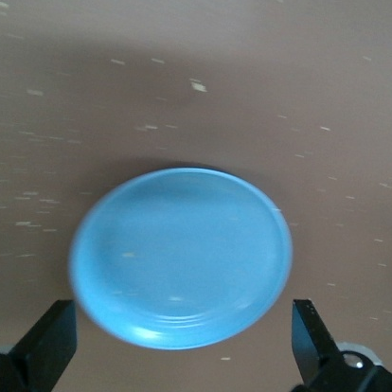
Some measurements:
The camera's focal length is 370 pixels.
Which direction, left or right, aligns the end effector with the blue plate at (182, 255)?
Options: right | left
left
How far forward must the end effector still travel before its fingertips draw level with the blue plate at (182, 255)?
Options: 0.12 meters | 0.07 meters | 0.19 meters
0.19 meters
